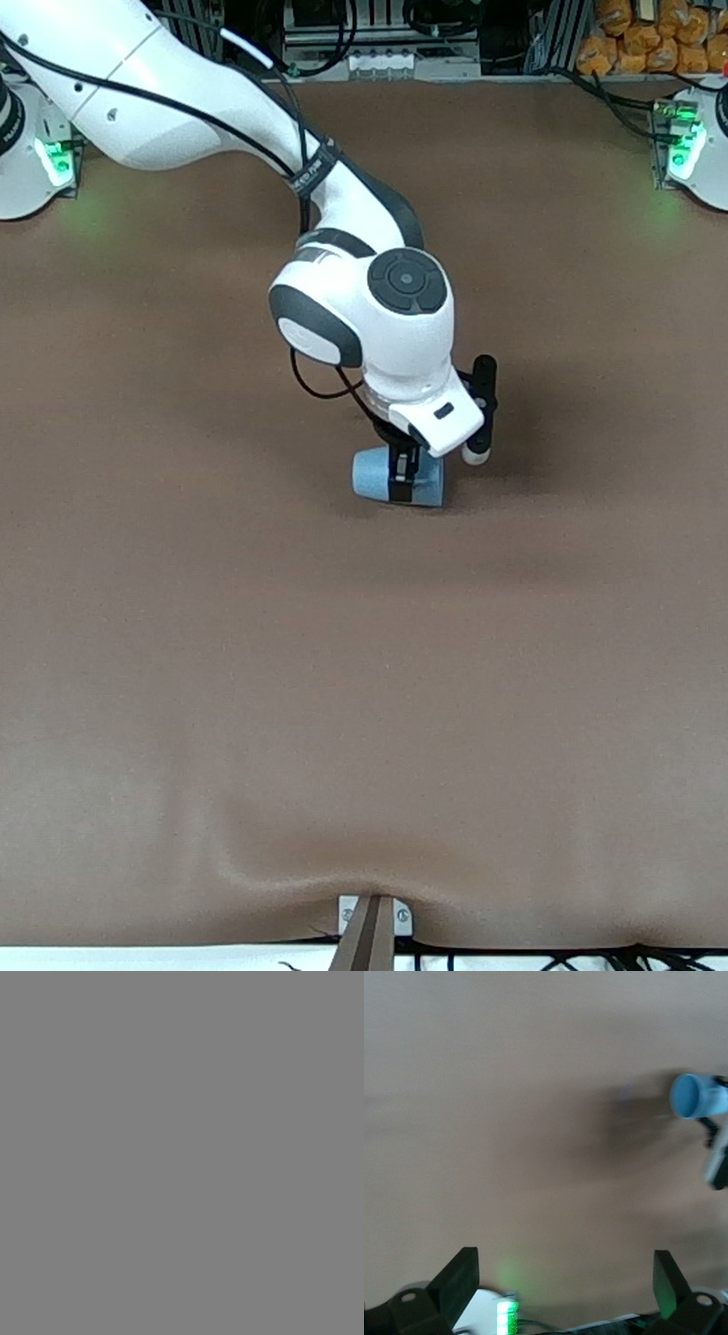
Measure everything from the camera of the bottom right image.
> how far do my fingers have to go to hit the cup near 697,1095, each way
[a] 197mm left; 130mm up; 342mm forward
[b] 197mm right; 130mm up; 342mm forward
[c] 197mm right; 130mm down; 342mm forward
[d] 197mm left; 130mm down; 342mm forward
b
